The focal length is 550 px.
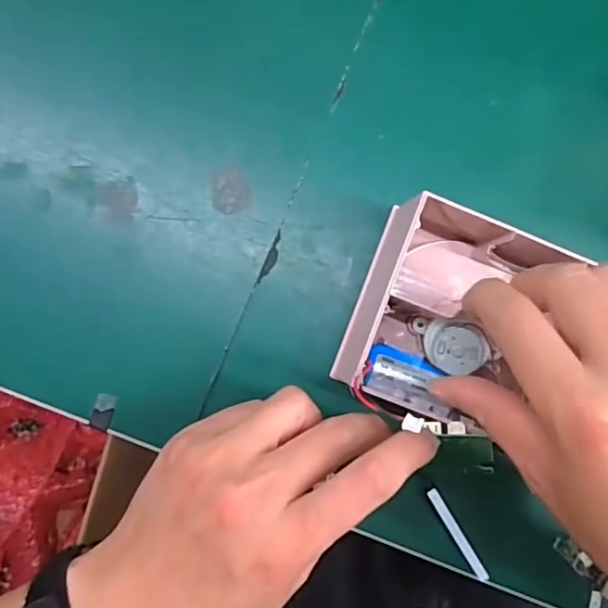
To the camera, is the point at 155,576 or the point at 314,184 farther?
the point at 314,184

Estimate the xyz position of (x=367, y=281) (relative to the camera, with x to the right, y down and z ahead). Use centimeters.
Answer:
(3.5, -1.4, 30.7)

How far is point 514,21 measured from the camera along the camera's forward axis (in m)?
0.32

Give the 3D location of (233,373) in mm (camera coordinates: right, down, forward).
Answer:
(-39, 36, 300)

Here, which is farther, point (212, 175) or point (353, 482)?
point (212, 175)

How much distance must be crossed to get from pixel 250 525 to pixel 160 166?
0.618 ft

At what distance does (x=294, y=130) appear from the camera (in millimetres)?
309

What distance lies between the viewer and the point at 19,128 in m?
0.28

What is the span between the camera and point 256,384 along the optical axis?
11.89 inches

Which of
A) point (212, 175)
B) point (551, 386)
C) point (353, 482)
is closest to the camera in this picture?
point (551, 386)

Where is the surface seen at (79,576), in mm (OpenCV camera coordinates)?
(-96, 114, 241)

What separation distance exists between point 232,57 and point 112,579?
273 millimetres

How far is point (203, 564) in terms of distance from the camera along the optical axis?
0.720 feet

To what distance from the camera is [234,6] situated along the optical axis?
0.32m

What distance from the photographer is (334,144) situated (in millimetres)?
309

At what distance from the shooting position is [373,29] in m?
0.31

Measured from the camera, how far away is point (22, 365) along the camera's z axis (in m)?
0.28

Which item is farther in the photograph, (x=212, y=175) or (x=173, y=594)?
(x=212, y=175)

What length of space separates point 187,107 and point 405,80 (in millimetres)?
126

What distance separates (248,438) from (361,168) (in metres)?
0.16

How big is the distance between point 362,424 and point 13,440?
80.2 cm

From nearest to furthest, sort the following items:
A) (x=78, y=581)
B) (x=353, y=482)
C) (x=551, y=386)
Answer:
1. (x=551, y=386)
2. (x=353, y=482)
3. (x=78, y=581)

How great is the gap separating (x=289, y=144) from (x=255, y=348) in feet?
0.38
